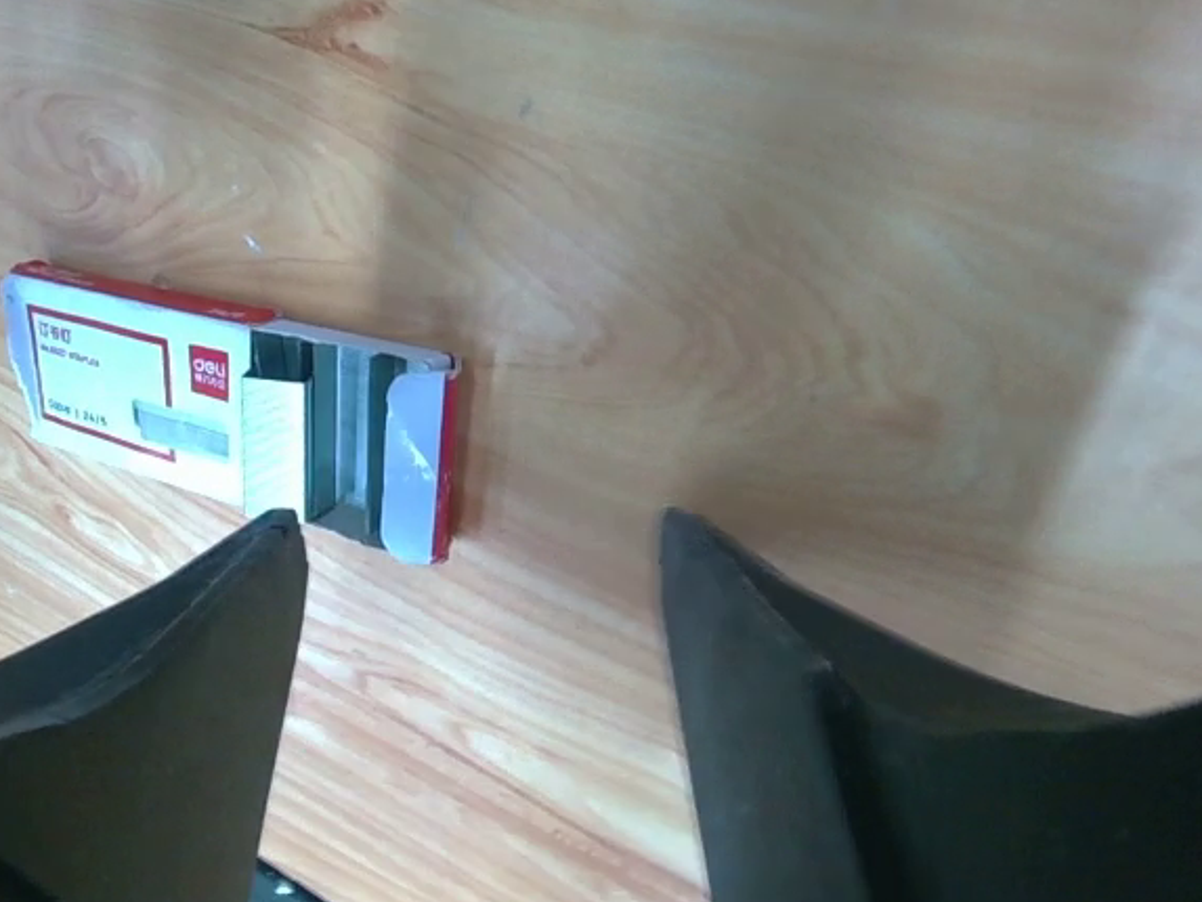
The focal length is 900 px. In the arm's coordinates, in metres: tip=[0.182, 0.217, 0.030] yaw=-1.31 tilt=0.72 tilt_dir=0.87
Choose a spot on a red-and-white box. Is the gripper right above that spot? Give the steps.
Red-and-white box: pixel (271, 410)
Spot straight below the gripper: (499, 493)
Error right in the picture ≈ -0.041 m
Error up in the picture ≈ 0.015 m
Picture right, in the arm's axes = (cos(yaw), sin(yaw)) = (cos(-1.31), sin(-1.31)) = (0.258, -0.966)
Picture up, in the arm's axes = (-sin(yaw), cos(yaw)) = (0.966, 0.258)
Move = error right × picture right + error up × picture up = -0.041 × (0.258, -0.966) + 0.015 × (0.966, 0.258) = (0.004, 0.043) m
Target = tip + move = (0.182, 0.217) + (0.004, 0.043) = (0.186, 0.260) m
Length of the move = √(0.004² + 0.043²) = 0.043 m
Lined up (within 0.02 m)? 0.043 ≥ 0.02, so no
